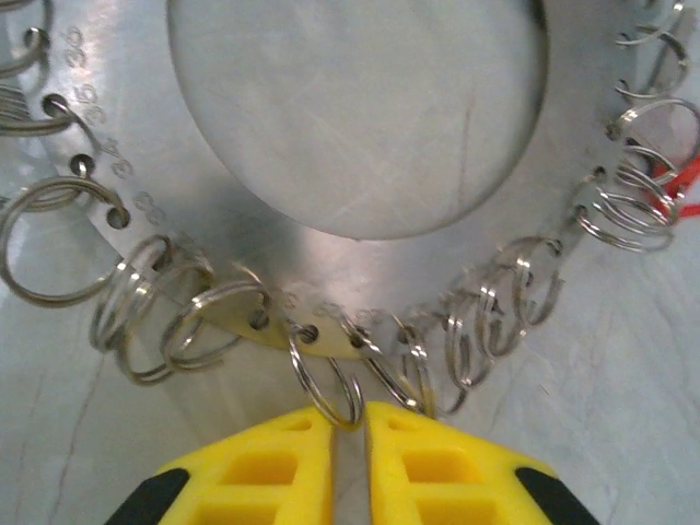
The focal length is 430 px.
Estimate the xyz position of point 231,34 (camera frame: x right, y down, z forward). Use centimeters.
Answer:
(-2.4, -4.8, 8.9)

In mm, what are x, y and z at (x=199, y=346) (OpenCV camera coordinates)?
(-30, 17, 90)

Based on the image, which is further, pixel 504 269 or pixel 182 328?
pixel 504 269

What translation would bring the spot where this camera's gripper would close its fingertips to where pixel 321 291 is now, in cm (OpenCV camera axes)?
(-0.7, -2.9, 0.4)

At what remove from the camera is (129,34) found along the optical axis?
0.274ft

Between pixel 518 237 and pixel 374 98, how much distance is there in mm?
50

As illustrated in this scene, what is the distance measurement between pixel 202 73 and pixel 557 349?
11.0 cm

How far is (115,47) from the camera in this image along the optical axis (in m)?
0.08

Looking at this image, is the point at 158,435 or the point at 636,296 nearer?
the point at 158,435

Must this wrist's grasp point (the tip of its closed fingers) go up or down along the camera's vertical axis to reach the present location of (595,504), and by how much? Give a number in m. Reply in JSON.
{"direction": "down", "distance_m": 0.034}

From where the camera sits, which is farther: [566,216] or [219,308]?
[566,216]

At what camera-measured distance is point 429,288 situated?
0.10 m

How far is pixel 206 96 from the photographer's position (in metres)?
0.09

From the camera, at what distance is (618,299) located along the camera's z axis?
0.12 meters

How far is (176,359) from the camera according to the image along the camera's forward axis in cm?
8.8

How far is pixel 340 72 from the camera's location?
9.5 cm

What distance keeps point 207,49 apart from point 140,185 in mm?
31

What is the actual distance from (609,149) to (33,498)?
0.516 feet

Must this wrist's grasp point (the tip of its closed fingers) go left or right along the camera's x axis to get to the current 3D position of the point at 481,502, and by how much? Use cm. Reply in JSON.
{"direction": "right", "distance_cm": 1.7}

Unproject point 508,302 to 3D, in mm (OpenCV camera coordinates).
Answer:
(42, 10, 110)

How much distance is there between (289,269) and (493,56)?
7.3cm

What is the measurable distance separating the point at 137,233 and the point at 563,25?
0.382ft

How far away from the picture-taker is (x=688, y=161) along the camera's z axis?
125mm

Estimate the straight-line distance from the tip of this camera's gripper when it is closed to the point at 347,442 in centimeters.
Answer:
1.0

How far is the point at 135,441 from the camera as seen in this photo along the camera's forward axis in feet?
0.29
